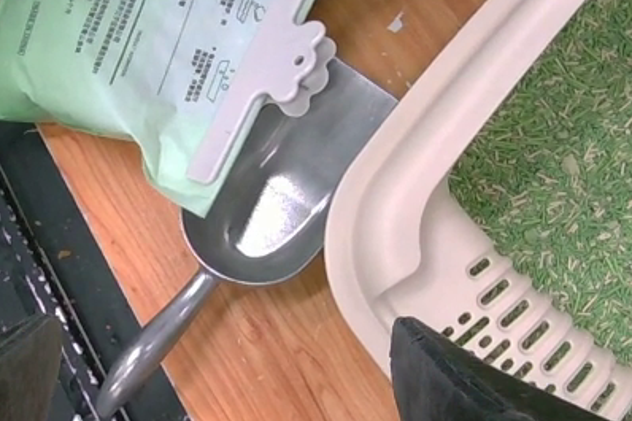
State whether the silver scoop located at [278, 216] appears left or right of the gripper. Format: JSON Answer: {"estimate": "right"}
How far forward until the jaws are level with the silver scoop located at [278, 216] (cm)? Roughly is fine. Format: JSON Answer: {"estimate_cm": 17}
